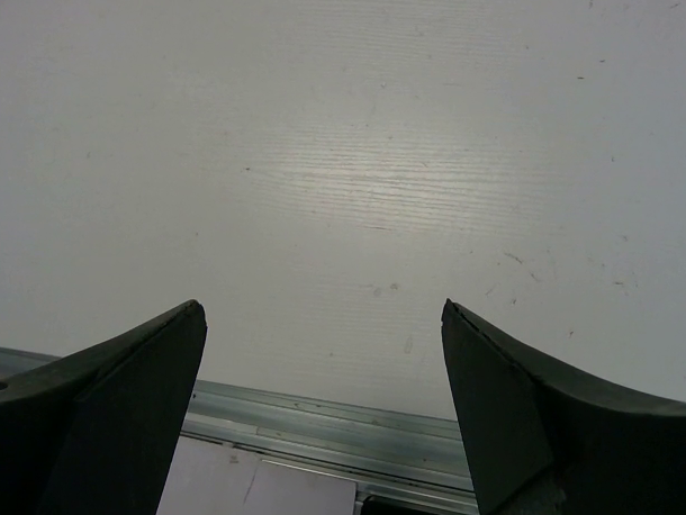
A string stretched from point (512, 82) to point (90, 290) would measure 17 inches.
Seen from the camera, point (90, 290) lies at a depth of 17 inches.
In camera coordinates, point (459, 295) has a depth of 15 inches.
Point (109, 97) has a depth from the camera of 17 inches.
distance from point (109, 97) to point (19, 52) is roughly 5 inches
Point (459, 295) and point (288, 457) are 8 inches apart.
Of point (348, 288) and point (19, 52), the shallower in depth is point (348, 288).
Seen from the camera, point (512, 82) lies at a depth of 15 inches.
